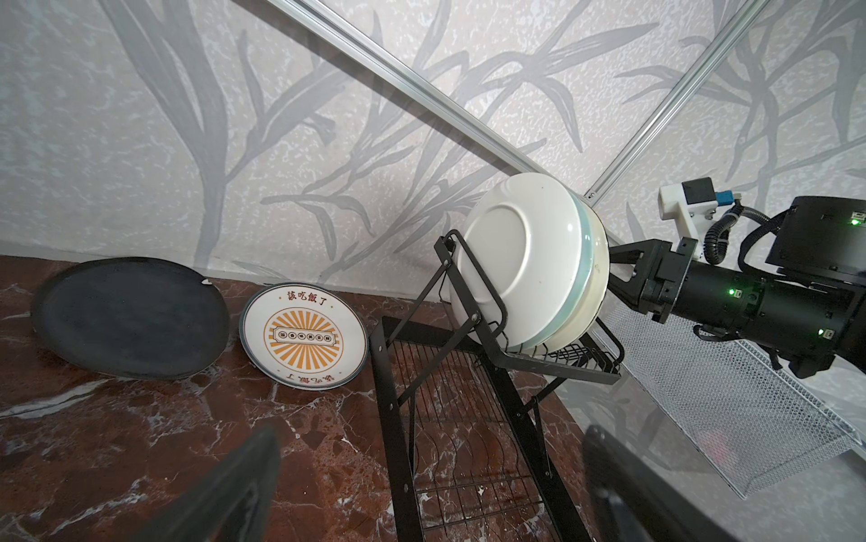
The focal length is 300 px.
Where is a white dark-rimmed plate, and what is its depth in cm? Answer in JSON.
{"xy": [302, 330], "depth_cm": 50.0}
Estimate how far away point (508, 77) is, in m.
0.535
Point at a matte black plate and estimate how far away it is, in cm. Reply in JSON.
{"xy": [131, 317], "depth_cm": 37.0}
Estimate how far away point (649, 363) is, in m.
0.703
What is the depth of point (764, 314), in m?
0.265
